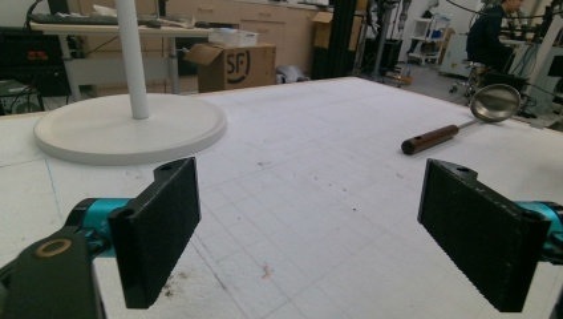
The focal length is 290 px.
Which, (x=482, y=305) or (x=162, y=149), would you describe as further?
(x=162, y=149)

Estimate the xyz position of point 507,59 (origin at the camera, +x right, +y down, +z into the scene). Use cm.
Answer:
(237.0, -105.1, 299.5)

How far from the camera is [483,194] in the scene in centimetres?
7.0

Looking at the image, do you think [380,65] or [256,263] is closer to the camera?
[256,263]

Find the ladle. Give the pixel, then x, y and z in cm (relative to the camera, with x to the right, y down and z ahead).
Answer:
(432, 140), at (19.5, -2.5, 37.2)

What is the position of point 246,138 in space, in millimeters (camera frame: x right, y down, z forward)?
(-44, -26, 358)

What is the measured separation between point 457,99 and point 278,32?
7.301ft

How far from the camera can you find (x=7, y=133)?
0.314m

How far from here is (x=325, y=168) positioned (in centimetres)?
30.8

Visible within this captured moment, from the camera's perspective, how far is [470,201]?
7.5cm

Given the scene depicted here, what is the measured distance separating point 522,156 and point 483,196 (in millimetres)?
426

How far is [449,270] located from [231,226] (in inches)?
6.12

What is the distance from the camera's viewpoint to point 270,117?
17.00 inches

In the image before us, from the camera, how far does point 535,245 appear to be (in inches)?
2.35

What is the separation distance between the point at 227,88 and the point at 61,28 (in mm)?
944

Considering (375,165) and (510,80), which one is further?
(510,80)

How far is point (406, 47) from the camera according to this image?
14.702ft

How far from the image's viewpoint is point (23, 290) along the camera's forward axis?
0.159ft
